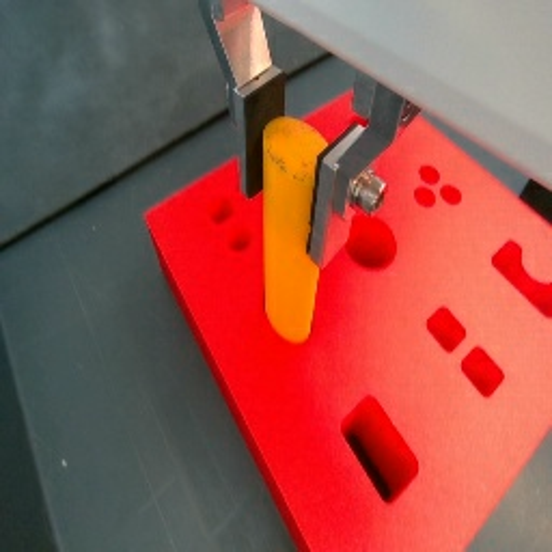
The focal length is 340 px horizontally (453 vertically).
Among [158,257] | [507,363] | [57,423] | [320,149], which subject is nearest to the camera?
[320,149]

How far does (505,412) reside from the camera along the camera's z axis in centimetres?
17.6

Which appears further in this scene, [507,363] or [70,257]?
[70,257]

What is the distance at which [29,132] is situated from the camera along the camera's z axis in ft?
0.958

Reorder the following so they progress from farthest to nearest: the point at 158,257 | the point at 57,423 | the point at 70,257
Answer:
the point at 70,257 > the point at 158,257 > the point at 57,423

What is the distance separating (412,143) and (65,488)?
0.310 meters

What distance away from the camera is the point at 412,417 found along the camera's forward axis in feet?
0.576

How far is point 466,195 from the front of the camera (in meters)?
0.246

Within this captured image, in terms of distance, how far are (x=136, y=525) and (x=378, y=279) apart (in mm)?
185

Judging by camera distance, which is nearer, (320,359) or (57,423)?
(320,359)

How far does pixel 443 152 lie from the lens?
26.7cm

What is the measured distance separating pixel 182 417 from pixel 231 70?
169mm

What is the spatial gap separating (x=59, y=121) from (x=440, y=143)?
1.085 feet

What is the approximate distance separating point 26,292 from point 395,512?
11.55 inches

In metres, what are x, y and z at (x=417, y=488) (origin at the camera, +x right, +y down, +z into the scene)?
(0.071, 0.076, 0.161)

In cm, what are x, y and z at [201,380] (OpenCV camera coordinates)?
(-4.8, 5.4, 23.9)

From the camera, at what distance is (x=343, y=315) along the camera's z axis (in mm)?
203

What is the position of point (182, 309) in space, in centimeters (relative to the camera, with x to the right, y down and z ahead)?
(-6.5, 1.7, 25.1)

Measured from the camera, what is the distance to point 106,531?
0.197 metres

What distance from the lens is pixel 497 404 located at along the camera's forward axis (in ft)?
0.584

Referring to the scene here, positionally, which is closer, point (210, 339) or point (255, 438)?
point (255, 438)

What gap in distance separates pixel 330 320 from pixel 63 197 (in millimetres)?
260

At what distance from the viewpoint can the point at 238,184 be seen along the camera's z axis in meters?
0.256
